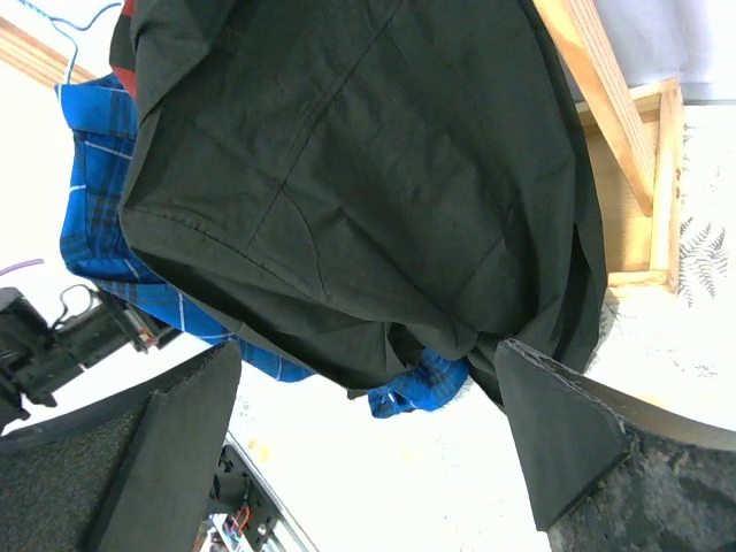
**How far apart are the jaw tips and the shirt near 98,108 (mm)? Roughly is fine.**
433

